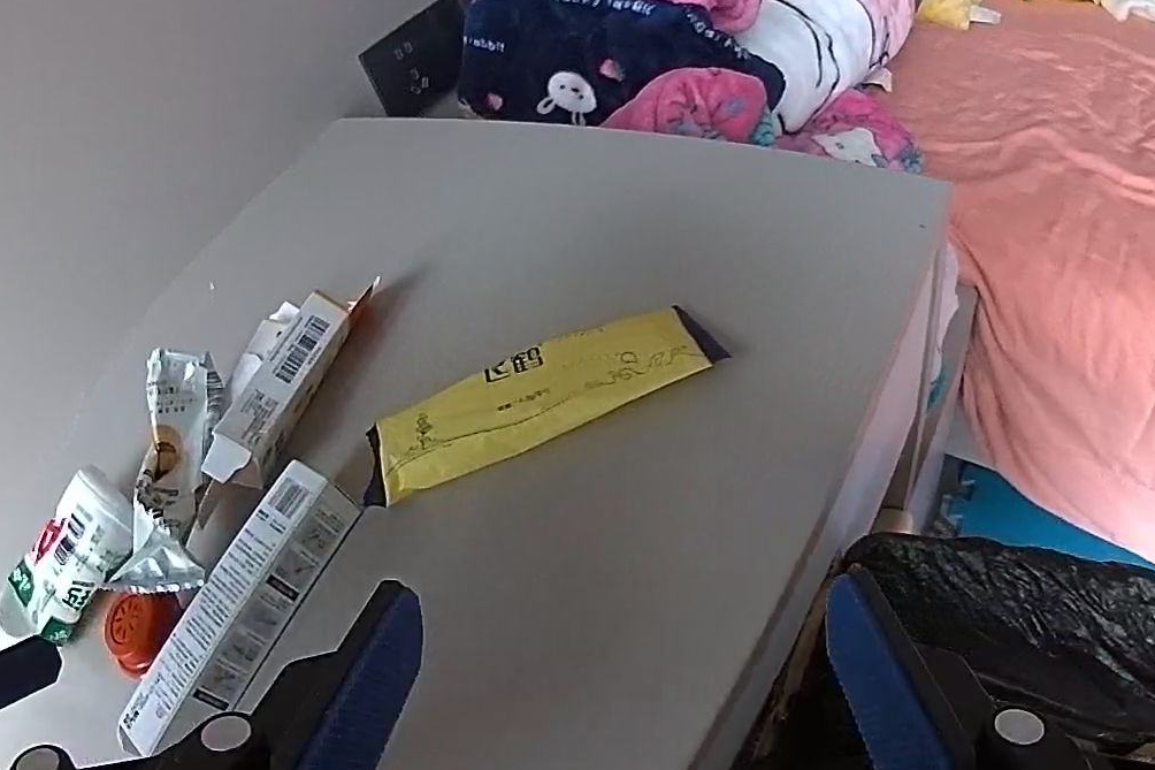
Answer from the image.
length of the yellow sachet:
141 millimeters
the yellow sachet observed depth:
266 millimeters
